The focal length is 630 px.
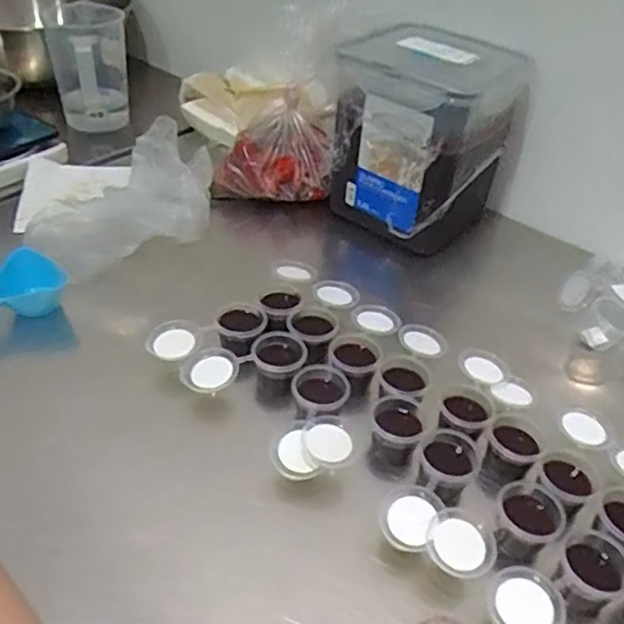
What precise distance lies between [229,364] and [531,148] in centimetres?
39.0

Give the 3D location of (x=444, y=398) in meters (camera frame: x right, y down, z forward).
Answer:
(0.093, 0.061, 0.443)

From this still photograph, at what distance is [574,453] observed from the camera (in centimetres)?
41.5

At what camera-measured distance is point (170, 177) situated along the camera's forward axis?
23.48 inches

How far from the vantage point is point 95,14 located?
0.654 metres

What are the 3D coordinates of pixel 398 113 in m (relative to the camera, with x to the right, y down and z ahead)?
(0.074, -0.169, 0.534)

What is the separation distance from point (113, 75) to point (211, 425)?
564 mm

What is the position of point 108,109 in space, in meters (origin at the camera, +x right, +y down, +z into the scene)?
(-0.245, -0.243, 0.760)

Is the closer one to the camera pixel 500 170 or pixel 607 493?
pixel 607 493

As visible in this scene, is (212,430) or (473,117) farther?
(473,117)

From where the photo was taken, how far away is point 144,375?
0.465m

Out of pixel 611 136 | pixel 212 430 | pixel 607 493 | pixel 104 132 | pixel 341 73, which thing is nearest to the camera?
pixel 607 493

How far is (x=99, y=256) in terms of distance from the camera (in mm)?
525

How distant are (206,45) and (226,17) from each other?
0.237 ft

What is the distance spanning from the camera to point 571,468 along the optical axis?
0.406 meters

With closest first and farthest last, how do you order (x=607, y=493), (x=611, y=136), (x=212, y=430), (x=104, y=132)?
(x=607, y=493) → (x=212, y=430) → (x=611, y=136) → (x=104, y=132)

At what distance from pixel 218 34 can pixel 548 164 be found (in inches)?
20.63

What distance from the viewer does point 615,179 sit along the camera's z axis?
66.0 cm

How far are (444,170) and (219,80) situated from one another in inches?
12.97

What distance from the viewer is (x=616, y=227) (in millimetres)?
687

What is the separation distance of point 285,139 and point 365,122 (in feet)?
0.383

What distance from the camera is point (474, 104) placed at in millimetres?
502

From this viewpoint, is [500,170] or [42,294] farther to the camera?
[500,170]
